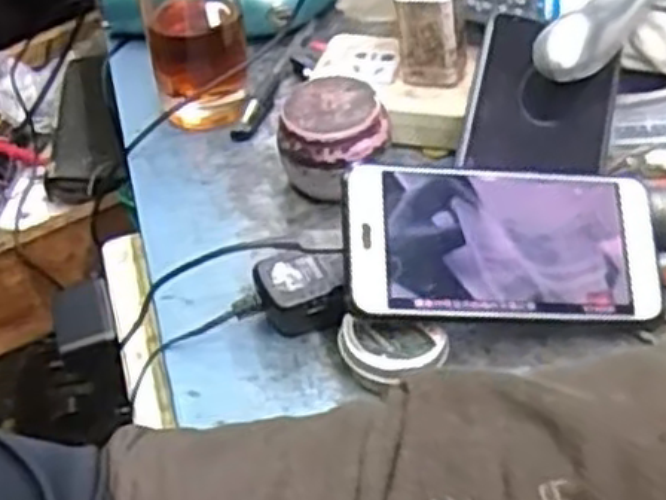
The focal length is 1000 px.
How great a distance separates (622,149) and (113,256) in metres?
0.302

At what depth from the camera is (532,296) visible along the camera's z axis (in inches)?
18.86

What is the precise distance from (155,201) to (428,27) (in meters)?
0.189

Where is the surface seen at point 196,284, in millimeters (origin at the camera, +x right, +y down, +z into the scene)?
(-71, 18, 523)

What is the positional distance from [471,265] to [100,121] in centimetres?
42.0

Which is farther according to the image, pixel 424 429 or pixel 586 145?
pixel 586 145

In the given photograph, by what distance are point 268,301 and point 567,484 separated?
240mm

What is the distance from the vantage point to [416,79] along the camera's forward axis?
1.941 feet

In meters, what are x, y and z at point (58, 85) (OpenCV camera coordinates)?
(-0.239, -0.143, 0.861)

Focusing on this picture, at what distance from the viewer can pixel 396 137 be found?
1.973 ft

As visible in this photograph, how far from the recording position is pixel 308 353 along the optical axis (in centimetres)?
49.6

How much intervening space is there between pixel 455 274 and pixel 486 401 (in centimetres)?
17.5

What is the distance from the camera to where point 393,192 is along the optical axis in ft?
1.587

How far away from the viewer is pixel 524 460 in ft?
0.931

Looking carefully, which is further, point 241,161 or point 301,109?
point 241,161

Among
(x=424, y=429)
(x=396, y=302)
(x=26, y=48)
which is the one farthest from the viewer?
(x=26, y=48)

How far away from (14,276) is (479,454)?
0.539 metres

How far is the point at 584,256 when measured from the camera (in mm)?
490

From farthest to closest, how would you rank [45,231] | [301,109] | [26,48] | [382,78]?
[26,48], [45,231], [382,78], [301,109]

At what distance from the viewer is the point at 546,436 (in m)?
0.283

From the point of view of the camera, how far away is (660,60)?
1.985ft

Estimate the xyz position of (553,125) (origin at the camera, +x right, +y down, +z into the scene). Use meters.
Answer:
(0.126, -0.071, 0.579)

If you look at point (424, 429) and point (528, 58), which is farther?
point (528, 58)
